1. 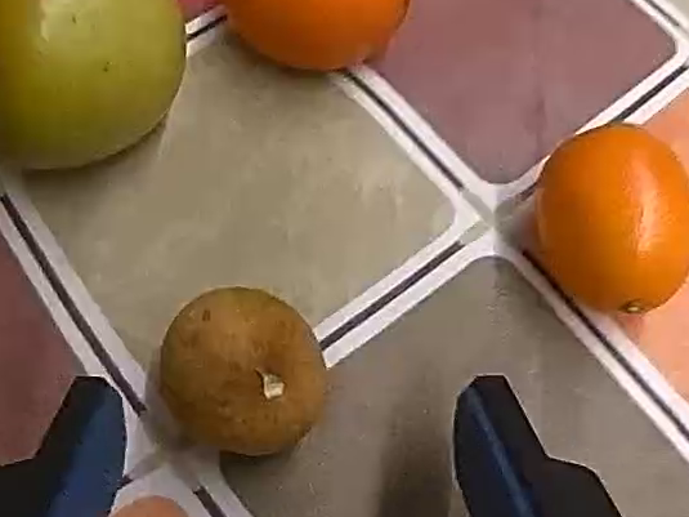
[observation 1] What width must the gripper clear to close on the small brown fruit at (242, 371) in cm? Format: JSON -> {"answer_cm": 2.8}
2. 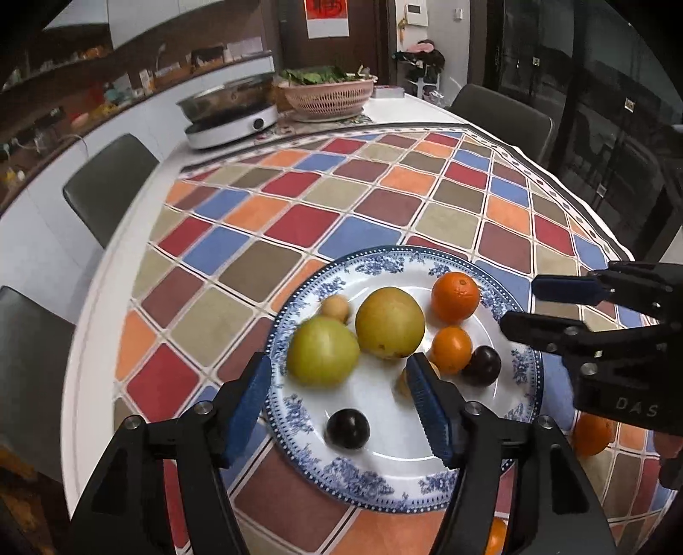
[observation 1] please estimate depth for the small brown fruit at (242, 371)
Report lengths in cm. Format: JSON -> {"answer_cm": 12.2}
